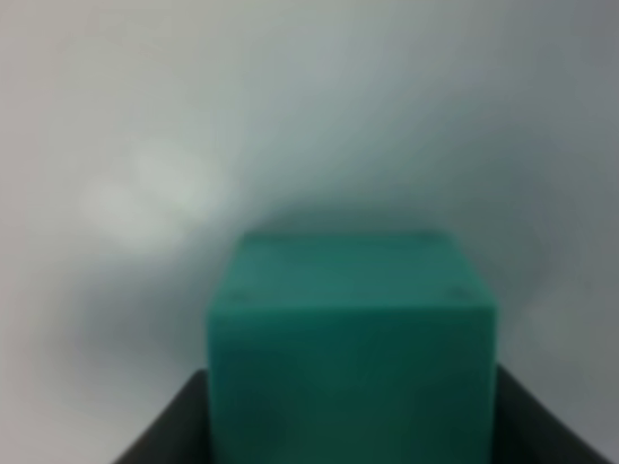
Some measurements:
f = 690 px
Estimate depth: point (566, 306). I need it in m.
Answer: around 0.128 metres
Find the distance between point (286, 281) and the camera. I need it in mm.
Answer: around 113 millimetres
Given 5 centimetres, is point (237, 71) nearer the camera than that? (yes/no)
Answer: no
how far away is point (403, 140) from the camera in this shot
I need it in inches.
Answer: around 4.8 inches
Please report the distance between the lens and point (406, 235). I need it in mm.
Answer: around 129 millimetres
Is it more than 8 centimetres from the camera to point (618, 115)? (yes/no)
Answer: yes
